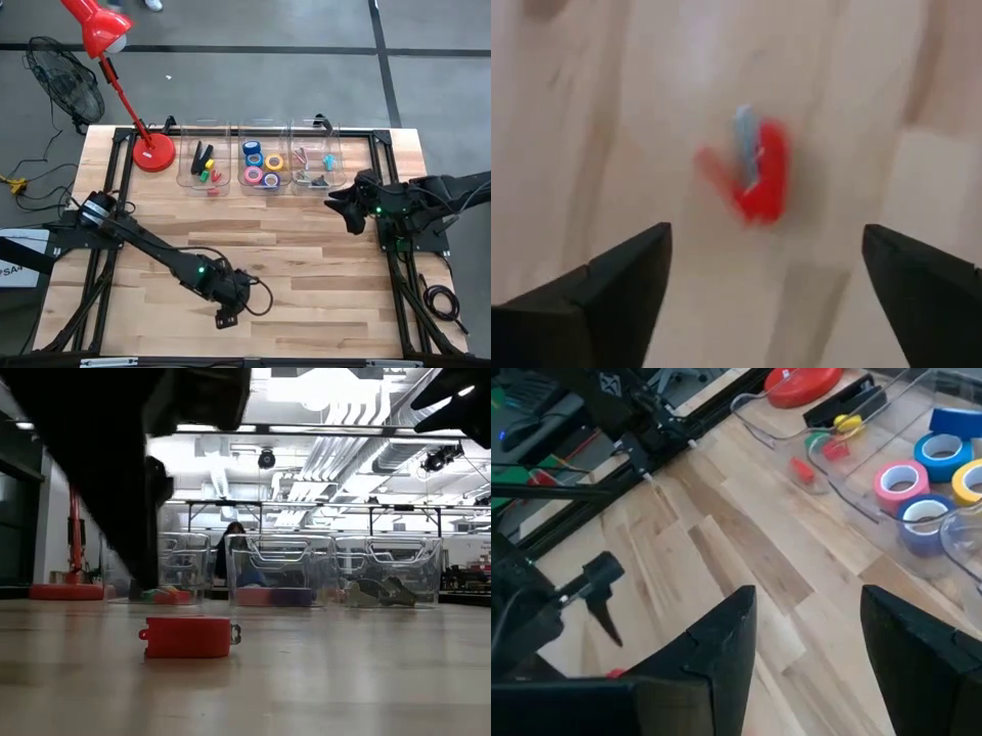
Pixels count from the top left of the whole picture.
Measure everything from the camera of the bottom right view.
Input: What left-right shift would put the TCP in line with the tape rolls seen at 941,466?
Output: Estimate: 0.17 meters right.
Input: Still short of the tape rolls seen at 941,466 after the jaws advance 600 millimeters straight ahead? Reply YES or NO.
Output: NO.
